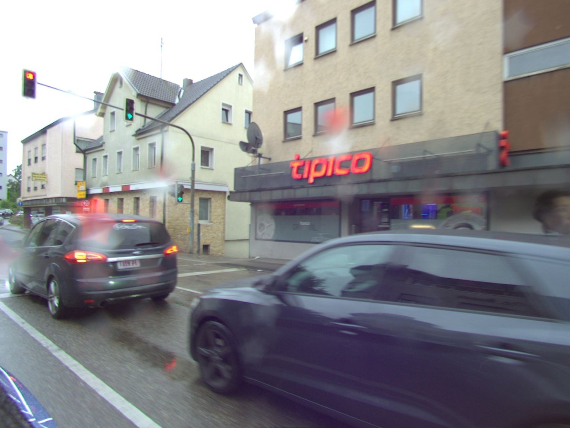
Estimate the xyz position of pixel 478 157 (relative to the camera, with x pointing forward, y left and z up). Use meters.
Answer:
(8.08, -4.49, 1.28)

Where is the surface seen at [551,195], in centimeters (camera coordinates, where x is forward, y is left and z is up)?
(784, -606, 40)

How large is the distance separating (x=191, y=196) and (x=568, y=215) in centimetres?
1687

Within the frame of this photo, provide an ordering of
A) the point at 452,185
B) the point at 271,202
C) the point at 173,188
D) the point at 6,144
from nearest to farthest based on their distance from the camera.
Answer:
the point at 452,185 → the point at 271,202 → the point at 173,188 → the point at 6,144

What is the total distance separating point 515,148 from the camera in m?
8.29

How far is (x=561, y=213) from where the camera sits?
7.60m

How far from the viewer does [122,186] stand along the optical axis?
22.8 meters

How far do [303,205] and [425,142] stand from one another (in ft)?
15.4

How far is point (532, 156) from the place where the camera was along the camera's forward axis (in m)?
8.16

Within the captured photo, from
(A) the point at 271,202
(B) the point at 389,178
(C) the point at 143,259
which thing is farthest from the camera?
(A) the point at 271,202

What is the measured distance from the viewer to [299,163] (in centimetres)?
1149

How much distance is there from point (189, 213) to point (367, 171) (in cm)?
997

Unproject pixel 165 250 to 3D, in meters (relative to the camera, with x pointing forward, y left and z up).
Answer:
(6.01, 1.99, -0.59)

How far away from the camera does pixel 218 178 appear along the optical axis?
21128mm

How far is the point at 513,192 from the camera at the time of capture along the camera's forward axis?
8.33 meters

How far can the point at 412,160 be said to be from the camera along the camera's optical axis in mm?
9694

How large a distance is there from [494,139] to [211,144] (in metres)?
15.8

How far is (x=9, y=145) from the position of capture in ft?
265

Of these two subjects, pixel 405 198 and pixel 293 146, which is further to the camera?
pixel 293 146

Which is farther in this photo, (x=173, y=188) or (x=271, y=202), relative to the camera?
(x=173, y=188)

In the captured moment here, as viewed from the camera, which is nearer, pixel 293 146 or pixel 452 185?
pixel 452 185

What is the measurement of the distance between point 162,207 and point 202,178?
2660 mm

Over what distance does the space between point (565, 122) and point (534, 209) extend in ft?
6.44
